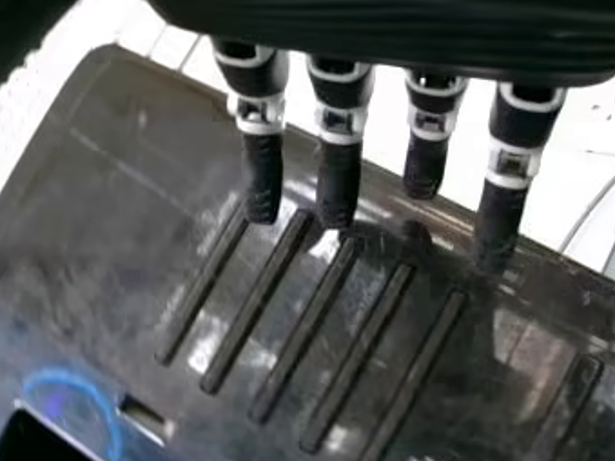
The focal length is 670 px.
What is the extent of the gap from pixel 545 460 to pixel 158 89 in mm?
165

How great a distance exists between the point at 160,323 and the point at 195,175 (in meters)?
0.047

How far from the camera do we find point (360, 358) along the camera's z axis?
19.2 cm

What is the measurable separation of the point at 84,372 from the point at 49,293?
3.8cm

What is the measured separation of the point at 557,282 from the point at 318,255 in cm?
7.1

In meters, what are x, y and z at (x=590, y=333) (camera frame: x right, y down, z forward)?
(0.082, 0.031, 0.181)

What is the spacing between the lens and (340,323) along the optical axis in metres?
0.194

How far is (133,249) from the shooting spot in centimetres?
20.4

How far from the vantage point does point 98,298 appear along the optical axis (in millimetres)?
205

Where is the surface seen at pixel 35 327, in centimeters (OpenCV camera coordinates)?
(-9.0, 3.2, 20.9)

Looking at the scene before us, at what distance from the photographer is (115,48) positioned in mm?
219

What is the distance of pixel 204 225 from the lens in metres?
0.201

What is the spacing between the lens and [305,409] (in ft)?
0.633

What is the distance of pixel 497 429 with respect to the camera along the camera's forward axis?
18.2cm

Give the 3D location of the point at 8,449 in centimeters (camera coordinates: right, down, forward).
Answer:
(-12.3, 8.9, 24.8)

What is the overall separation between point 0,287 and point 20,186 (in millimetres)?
35

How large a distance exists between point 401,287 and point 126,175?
91 millimetres

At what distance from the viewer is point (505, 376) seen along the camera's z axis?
183 millimetres
